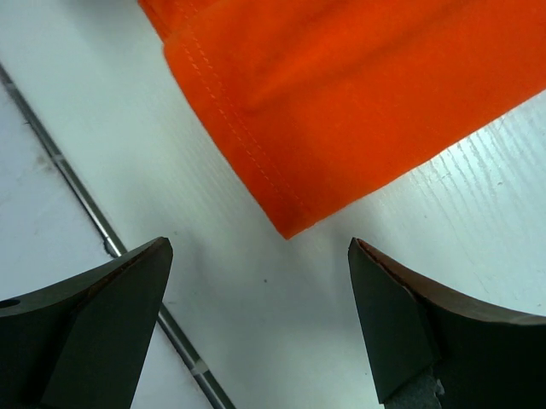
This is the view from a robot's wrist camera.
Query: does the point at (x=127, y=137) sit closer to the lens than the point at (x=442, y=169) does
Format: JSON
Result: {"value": false}
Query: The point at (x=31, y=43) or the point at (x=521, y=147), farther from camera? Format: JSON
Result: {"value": "point at (x=31, y=43)"}
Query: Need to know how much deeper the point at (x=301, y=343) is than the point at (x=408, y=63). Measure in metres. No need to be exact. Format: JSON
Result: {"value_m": 0.05}
